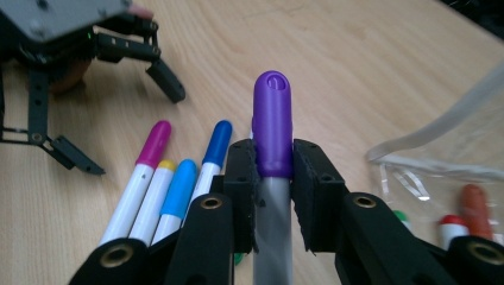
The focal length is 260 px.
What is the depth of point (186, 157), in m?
0.22
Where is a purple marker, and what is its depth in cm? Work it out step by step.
Location: (121, 222)
Edge pixels: (128, 181), (147, 189)
Span in pixels = √((147 − 128)² + (189 − 181)²) = 21 px
True span ≈ 1.5 cm
Distance = focal length × true span ÷ span in pixels = 260 × 1.5 ÷ 21 = 18.6 cm
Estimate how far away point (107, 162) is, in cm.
21.3
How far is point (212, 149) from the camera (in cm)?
20.9
